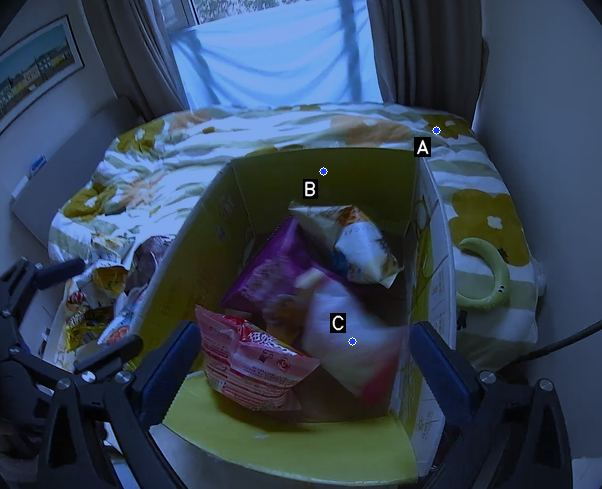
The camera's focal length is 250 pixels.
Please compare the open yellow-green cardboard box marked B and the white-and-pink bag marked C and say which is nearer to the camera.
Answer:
That would be the white-and-pink bag.
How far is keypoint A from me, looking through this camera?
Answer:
Its depth is about 33.1 inches.
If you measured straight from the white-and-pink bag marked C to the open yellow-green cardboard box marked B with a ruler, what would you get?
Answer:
They're about 8.2 inches apart.
